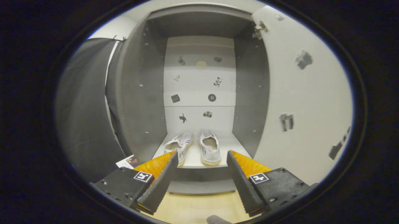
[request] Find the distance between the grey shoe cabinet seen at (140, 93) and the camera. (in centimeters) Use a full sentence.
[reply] From where the picture was taken, the grey shoe cabinet seen at (140, 93) is about 25.0 cm away.
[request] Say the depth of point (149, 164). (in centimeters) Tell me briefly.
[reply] The camera is separated from point (149, 164) by 9.9 cm.
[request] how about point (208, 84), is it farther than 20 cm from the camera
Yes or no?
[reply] Yes.
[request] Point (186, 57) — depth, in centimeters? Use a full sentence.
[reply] Relative to the camera, point (186, 57) sits at a depth of 41.3 cm.
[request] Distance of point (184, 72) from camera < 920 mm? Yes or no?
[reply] Yes.
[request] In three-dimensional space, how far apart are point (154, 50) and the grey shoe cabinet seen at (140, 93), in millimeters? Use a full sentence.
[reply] The distance of point (154, 50) from the grey shoe cabinet seen at (140, 93) is about 214 mm.
